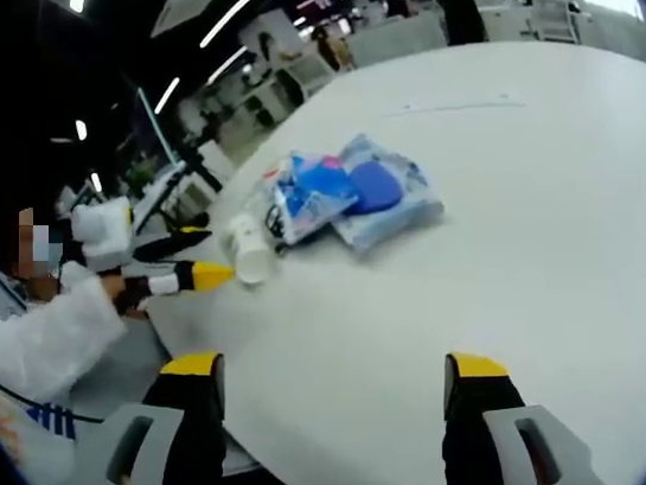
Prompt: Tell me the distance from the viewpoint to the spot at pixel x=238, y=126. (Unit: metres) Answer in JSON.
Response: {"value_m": 4.145}

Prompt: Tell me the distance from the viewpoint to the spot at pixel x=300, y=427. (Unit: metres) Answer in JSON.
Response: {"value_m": 0.175}

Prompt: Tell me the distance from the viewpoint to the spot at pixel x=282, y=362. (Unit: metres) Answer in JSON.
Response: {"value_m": 0.229}

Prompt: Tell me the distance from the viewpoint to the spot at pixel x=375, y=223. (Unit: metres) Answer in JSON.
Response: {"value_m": 0.258}

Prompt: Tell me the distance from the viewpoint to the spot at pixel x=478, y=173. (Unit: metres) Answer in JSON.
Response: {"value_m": 0.246}

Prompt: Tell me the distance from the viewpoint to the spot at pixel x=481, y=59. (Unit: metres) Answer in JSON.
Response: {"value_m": 0.450}

